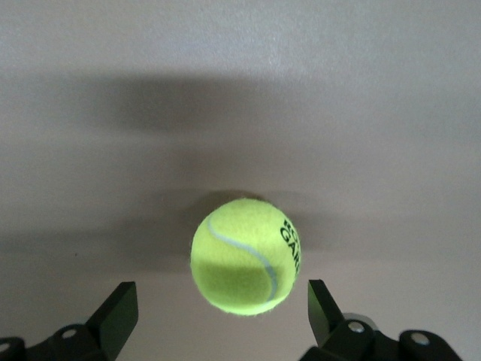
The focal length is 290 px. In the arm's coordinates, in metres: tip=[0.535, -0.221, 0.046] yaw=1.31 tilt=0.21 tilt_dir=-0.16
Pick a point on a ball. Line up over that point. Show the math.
Ball: pixel (246, 256)
Going straight down, the gripper lands at: (223, 287)
Error right in the picture ~ 0.013 m
Error up in the picture ~ 0.026 m
Picture right, in the arm's axes = (cos(yaw), sin(yaw)) = (cos(1.31), sin(1.31)) = (0.258, 0.966)
Picture up, in the arm's axes = (-sin(yaw), cos(yaw)) = (-0.966, 0.258)
Move = error right * picture right + error up * picture up = 0.013 * (0.258, 0.966) + 0.026 * (-0.966, 0.258) = (-0.022, 0.019) m
Target = tip + move = (0.535, -0.221) + (-0.022, 0.019) = (0.513, -0.202) m
Distance to move = sqrt((-0.022)**2 + 0.019**2) = 0.029 m
Lined up before moving (within 0.02 m)? 0.029 >= 0.02, so no
